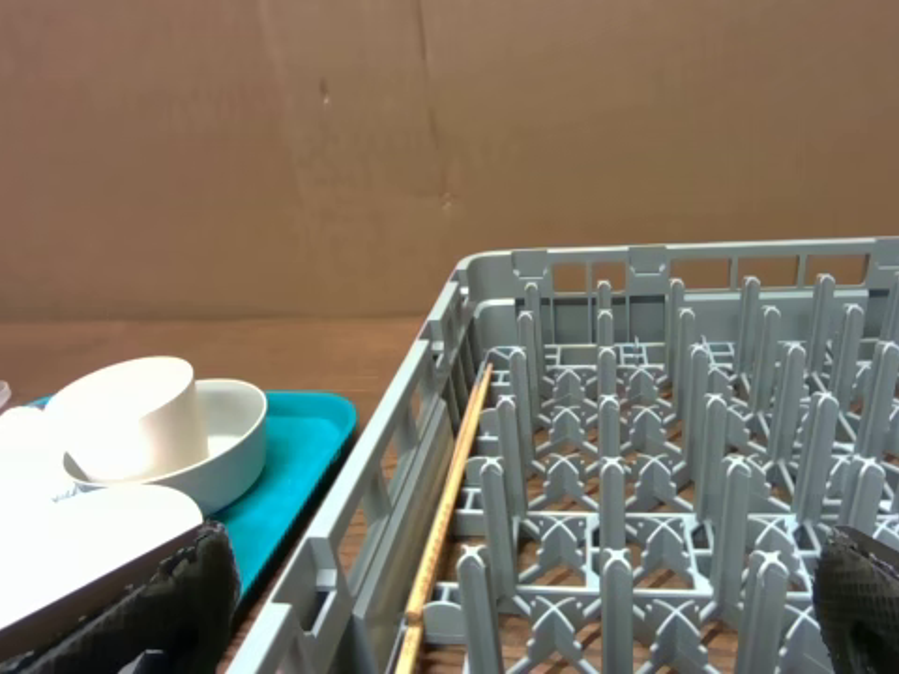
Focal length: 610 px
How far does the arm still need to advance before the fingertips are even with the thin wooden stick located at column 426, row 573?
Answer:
Approx. 14.0 centimeters
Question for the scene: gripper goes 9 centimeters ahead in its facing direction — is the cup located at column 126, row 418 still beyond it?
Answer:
Yes
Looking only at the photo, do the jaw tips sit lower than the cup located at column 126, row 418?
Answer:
Yes
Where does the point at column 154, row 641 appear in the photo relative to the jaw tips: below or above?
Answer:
Below
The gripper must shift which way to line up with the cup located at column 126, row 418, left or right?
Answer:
Left
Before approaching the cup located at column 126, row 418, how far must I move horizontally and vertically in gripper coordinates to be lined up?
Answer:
21.9 centimeters to the left / 10.8 centimeters down
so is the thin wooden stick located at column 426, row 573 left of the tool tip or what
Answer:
Yes
